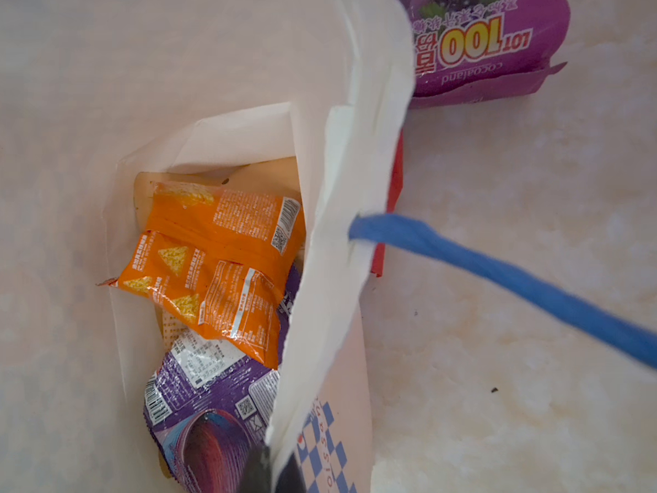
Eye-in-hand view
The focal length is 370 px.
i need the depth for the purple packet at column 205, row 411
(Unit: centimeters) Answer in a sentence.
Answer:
The camera is separated from the purple packet at column 205, row 411 by 25.9 cm.
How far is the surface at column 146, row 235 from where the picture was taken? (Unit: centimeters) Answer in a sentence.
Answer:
In this image, the depth of the surface at column 146, row 235 is roughly 24.6 cm.
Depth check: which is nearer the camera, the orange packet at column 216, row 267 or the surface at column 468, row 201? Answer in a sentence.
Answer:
From the camera's viewpoint, the closer of the orange packet at column 216, row 267 and the surface at column 468, row 201 is the orange packet at column 216, row 267.
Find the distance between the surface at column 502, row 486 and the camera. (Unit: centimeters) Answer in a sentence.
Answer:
Along the camera's viewing axis, the surface at column 502, row 486 is 30.7 cm out.
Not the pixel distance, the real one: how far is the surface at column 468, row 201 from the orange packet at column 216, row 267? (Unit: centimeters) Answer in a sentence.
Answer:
The vector from the surface at column 468, row 201 to the orange packet at column 216, row 267 has a length of 22.8 cm.
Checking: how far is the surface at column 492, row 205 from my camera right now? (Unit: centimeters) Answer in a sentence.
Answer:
The surface at column 492, row 205 has a depth from the camera of 34.9 cm.
